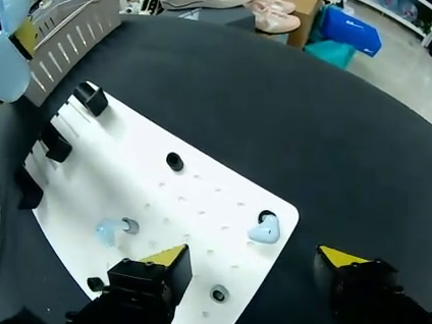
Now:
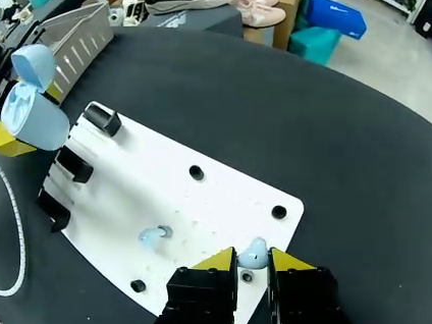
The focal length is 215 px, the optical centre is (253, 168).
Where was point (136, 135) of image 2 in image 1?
[120, 116]
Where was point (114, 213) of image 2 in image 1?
[84, 198]
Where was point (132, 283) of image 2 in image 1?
[89, 280]
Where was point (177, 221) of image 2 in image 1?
[147, 216]
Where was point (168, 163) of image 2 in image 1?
[147, 148]
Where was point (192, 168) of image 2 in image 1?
[170, 156]
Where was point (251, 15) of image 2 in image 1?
[265, 20]
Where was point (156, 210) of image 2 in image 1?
[127, 201]
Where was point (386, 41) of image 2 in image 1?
[400, 63]
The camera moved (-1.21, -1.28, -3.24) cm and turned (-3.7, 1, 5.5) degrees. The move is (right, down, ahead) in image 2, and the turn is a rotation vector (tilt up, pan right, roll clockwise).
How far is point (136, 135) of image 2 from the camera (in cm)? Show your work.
Match in image 1: (120, 116)
Lens distortion: too large to triangulate
Depth ≈ 20.6 cm
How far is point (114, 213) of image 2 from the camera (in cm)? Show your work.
Match in image 1: (84, 198)
Lens distortion: too large to triangulate
Depth ≈ 17.8 cm
